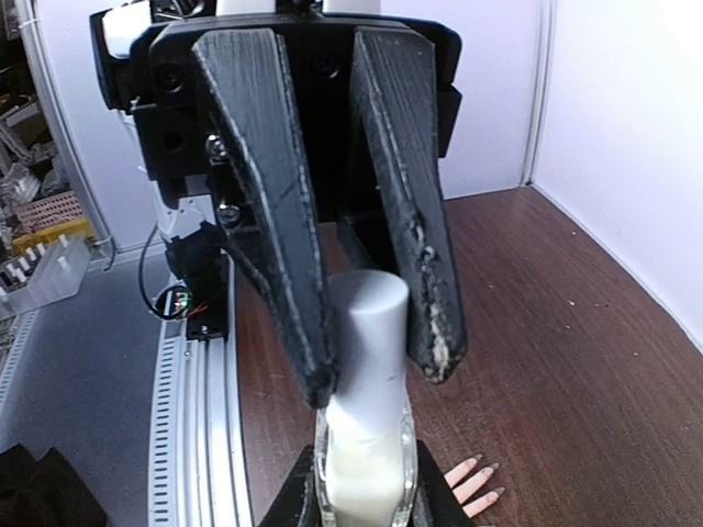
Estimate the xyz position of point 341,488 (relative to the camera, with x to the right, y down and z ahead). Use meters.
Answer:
(-0.003, 0.045, 0.064)

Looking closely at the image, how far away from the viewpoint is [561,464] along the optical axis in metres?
0.344

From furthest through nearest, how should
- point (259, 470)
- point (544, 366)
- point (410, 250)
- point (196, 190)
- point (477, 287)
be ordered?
1. point (477, 287)
2. point (544, 366)
3. point (259, 470)
4. point (196, 190)
5. point (410, 250)

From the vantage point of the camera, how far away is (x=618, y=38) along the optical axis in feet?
1.592

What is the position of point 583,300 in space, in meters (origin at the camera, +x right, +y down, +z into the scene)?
(0.378, 0.065, 0.539)

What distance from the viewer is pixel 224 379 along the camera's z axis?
0.472 metres

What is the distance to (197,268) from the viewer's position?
0.527m

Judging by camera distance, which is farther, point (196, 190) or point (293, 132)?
point (196, 190)

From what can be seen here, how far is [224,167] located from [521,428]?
43.8 cm

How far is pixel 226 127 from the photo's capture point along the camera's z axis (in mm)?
66

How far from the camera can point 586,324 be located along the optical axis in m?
0.500

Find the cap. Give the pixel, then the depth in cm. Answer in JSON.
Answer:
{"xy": [369, 331], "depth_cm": 5.9}

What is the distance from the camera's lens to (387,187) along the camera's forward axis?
67 millimetres

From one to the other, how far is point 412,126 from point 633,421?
51.8 cm

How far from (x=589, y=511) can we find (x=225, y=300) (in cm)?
59.1

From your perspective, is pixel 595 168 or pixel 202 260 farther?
pixel 595 168

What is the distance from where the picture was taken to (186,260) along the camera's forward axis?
496mm

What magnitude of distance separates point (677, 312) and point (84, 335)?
41.64 inches
